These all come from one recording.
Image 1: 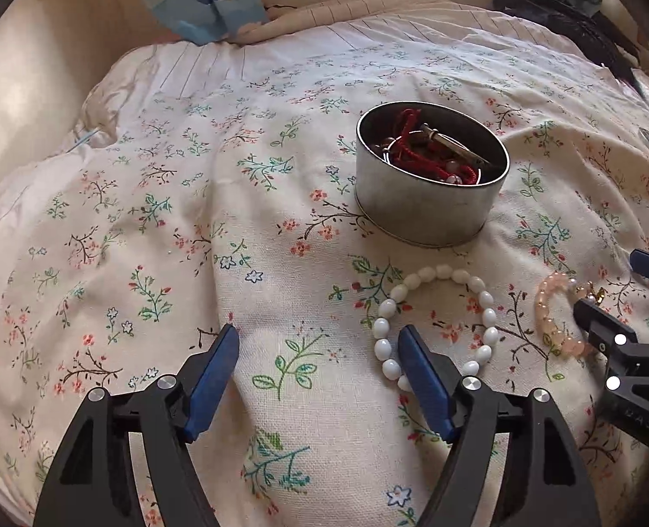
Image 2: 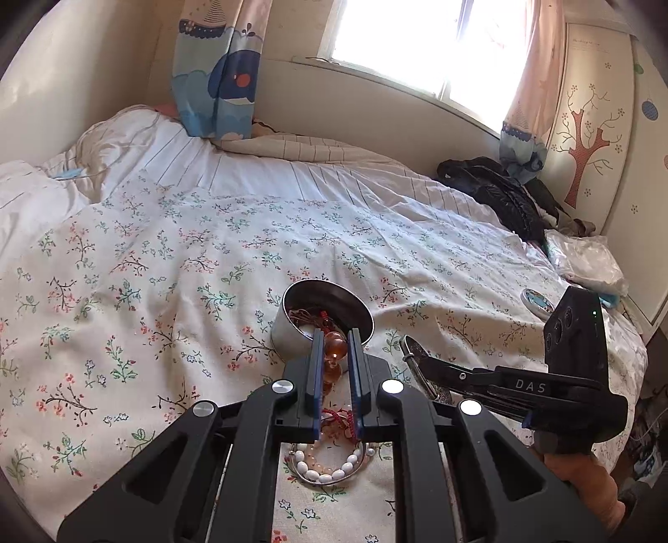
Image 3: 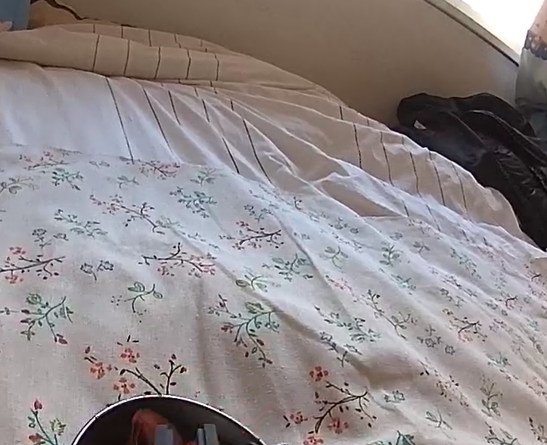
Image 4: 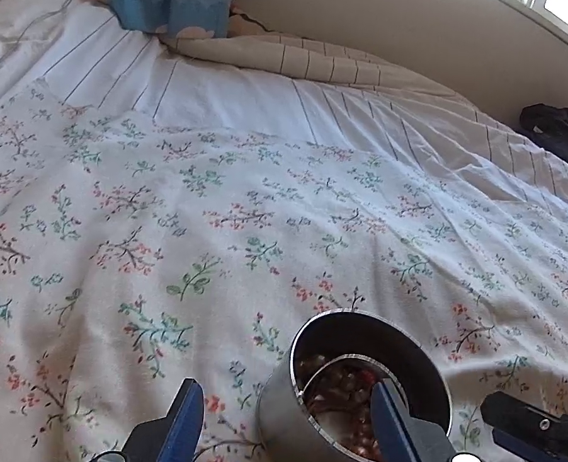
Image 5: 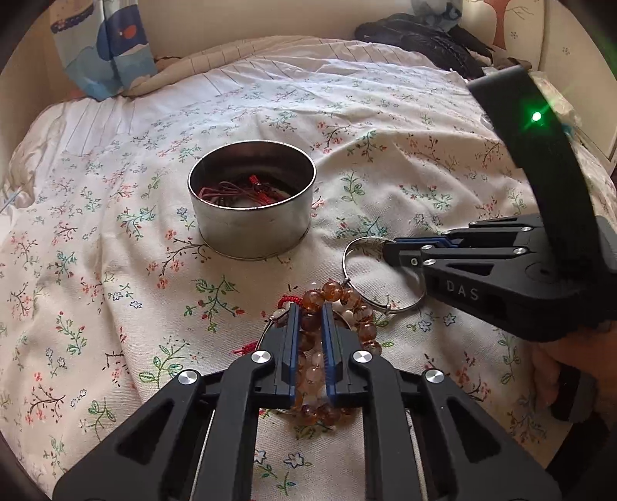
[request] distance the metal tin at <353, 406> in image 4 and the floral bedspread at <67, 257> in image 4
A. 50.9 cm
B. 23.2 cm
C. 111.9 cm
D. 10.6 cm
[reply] B
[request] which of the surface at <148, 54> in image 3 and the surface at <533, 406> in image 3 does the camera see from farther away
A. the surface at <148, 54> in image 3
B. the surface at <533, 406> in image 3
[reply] A
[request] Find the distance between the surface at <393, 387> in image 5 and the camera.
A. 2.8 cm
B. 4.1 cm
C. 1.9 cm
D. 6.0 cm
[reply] D
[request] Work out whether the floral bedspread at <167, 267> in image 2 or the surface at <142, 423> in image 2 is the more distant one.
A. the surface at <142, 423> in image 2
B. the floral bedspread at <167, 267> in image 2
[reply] B
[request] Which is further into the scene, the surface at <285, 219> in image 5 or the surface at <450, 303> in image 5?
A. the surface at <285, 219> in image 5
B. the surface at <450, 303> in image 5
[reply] A
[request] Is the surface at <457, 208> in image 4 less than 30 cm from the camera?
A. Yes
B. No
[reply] B
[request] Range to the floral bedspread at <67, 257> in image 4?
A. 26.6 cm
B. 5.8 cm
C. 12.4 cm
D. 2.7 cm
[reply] A
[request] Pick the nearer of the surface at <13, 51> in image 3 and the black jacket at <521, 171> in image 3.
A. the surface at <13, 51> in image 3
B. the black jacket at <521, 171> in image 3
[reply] A
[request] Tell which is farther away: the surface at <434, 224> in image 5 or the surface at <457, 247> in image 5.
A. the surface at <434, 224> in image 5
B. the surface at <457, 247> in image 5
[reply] A
